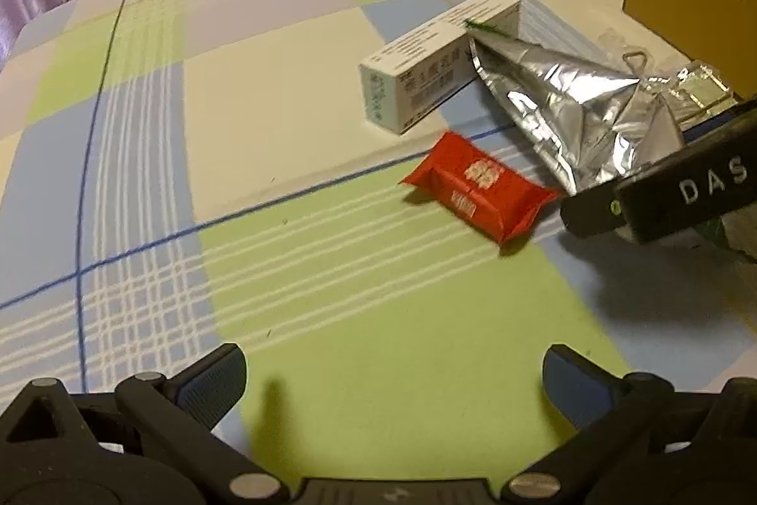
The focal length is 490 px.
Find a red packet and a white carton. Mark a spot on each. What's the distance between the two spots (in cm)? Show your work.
Red packet: pixel (466, 179), depth ≈ 21.0 cm
White carton: pixel (424, 66), depth ≈ 23.9 cm
Offset across the image ≈ 6.5 cm
Depth offset = 23.9 - 21.0 = 2.9 cm
Distance = sqrt(offset across the image^2 + depth offset^2) = sqrt(6.5^2 + 2.9^2) = 7.1 cm
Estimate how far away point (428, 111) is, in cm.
26.3
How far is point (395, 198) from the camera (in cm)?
23.0
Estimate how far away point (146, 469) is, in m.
0.057
